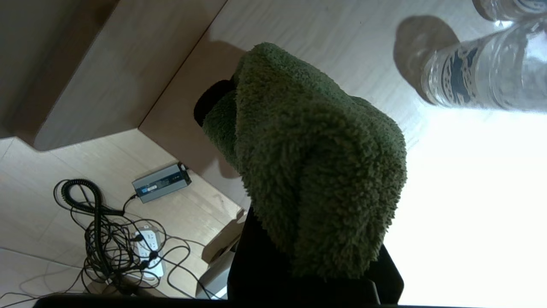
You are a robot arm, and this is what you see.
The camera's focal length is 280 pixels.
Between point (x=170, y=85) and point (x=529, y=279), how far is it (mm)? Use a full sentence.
The straight-line distance between point (x=529, y=279) and point (x=170, y=85) is 533 mm.
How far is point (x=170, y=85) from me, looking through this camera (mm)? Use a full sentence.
The depth of point (x=170, y=85) is 315 mm.
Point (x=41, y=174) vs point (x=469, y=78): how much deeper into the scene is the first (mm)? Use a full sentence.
Seen from the camera, point (x=41, y=174) lies further off than point (x=469, y=78) by about 952 mm.
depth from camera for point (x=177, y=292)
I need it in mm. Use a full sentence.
Along the camera's viewing axis, point (x=177, y=292) is 1302 mm out.
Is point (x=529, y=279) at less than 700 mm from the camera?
Yes.
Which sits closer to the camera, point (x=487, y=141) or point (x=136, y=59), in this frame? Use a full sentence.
When point (x=487, y=141) and point (x=136, y=59) are compared by distance to the camera, the closer is point (x=136, y=59).
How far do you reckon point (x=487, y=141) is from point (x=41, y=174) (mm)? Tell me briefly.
Straight-line distance, point (x=487, y=141) to point (x=41, y=174): 1521 mm.
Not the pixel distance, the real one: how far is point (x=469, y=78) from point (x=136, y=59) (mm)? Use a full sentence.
Point (x=469, y=78) and point (x=136, y=59) are 273 mm apart.
